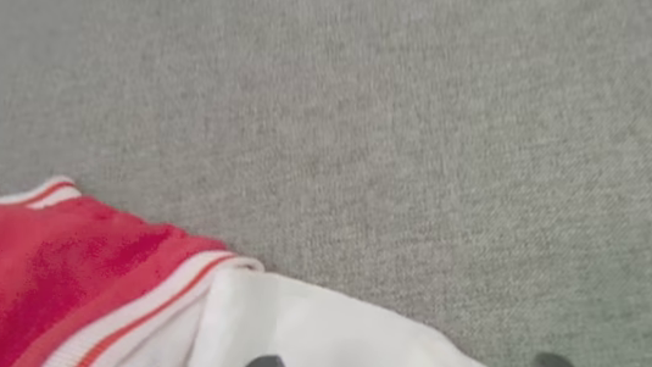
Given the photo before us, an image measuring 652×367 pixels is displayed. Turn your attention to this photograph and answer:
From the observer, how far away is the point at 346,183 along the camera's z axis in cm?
16.9

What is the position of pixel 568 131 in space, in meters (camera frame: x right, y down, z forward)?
(0.063, -0.014, 0.155)

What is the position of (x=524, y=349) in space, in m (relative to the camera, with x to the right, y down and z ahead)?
(0.045, 0.037, 0.130)

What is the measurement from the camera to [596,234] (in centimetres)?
13.8

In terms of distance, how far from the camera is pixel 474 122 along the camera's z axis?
16.6cm

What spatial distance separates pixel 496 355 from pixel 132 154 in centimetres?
13.1

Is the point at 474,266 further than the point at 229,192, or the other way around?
the point at 229,192

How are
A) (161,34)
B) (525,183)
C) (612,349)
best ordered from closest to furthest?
(612,349)
(525,183)
(161,34)

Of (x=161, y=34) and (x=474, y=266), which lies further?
(x=161, y=34)

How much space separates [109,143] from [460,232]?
4.82 inches

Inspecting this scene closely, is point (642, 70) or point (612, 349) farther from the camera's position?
point (642, 70)

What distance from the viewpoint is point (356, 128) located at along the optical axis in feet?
0.583

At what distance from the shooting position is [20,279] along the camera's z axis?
144mm

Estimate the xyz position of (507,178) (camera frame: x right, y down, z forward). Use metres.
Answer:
(0.047, -0.001, 0.153)

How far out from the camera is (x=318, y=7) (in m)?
0.214

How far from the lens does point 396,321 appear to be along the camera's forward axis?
0.126 meters

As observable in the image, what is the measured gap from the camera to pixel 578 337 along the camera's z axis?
127mm

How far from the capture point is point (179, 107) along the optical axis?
207mm

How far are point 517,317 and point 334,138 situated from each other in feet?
0.245

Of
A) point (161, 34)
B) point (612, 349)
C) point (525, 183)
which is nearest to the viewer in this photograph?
point (612, 349)

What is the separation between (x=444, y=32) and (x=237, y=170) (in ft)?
0.246

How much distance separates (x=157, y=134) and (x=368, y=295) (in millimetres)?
94
